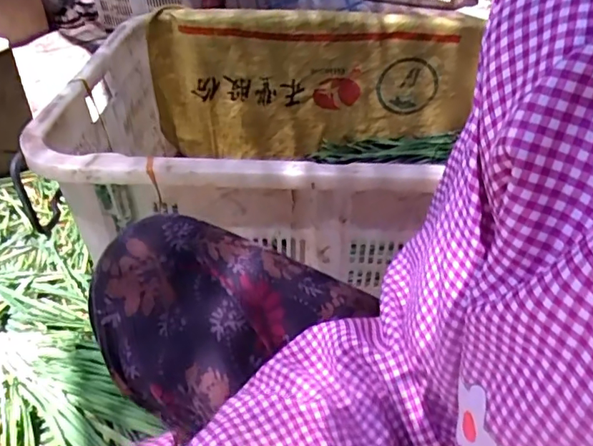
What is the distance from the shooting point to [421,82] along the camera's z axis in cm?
93.5

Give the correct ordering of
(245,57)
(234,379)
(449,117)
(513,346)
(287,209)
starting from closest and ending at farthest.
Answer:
(513,346) → (234,379) → (287,209) → (245,57) → (449,117)

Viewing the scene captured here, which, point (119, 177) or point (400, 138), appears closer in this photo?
point (119, 177)

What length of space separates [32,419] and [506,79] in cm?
63.9

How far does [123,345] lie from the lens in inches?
14.44

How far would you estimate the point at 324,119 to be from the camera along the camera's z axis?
981 mm

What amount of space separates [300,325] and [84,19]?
131.7cm

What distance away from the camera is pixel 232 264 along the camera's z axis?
38.5cm

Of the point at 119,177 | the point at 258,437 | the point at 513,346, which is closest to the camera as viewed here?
the point at 513,346

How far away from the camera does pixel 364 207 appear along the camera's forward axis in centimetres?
56.0

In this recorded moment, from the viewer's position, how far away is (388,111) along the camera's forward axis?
0.973m

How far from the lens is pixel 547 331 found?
17.0 centimetres

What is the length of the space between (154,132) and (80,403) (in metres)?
0.457

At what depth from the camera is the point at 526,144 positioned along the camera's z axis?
0.581ft

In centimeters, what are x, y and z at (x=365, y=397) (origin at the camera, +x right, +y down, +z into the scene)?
(4.2, 10.6, 31.5)

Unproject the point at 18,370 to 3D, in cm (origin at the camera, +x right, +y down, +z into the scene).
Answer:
(-33.1, 17.5, 62.8)

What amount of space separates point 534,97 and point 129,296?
0.289m

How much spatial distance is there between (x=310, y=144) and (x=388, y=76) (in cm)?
20.0

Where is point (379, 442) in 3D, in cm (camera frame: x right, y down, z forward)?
(4.9, 12.8, 30.3)

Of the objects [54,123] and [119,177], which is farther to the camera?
[54,123]

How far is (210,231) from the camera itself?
1.327 ft

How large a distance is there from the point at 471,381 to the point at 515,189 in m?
0.101

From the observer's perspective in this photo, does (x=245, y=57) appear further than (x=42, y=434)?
Yes
